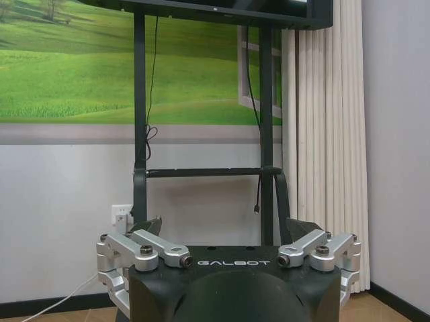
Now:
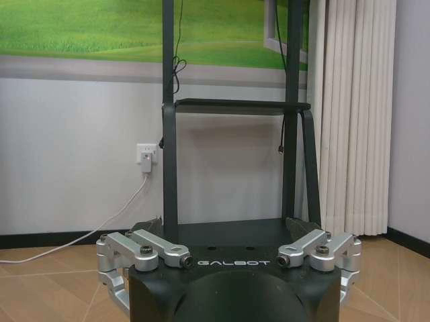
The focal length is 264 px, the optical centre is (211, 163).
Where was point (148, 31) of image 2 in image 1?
[122, 94]
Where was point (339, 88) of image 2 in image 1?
[313, 146]
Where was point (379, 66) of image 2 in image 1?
[351, 123]
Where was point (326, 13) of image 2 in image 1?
[296, 74]
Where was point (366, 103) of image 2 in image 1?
[340, 159]
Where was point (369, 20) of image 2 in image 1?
[338, 80]
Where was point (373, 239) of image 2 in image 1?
[357, 296]
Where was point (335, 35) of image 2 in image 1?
[306, 94]
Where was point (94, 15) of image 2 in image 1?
[69, 81]
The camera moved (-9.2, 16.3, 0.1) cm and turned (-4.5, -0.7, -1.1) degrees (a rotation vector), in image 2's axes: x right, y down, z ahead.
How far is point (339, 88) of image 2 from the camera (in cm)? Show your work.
In image 1: (313, 146)
Lens distortion: small
Corrected for the turn = (313, 146) rotated by (4.5, 0.7, 1.1) degrees = (318, 127)
Shift in y = 127 − 88 = 39 px
Pixels from centre = 127 − 163 = -36 px
Depth = (focal length × move down − pixels from centre × move ahead) / shift = (264 × 16.3 − (-36) × 0.1) / 39 = (4303.2 − (-3.6)) / 39 = 4306.8 / 39 = 110.4 cm
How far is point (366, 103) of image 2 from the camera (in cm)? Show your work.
In image 1: (340, 159)
Lens distortion: small
Corrected for the turn = (340, 159) rotated by (4.5, 0.7, 1.1) degrees = (345, 141)
Shift in y = 141 − 103 = 38 px
Pixels from centre = 141 − 163 = -22 px
Depth = (focal length × move down − pixels from centre × move ahead) / shift = (264 × 16.3 − (-22) × 0.1) / 38 = (4303.2 − (-2.2)) / 38 = 4305.4 / 38 = 113.3 cm
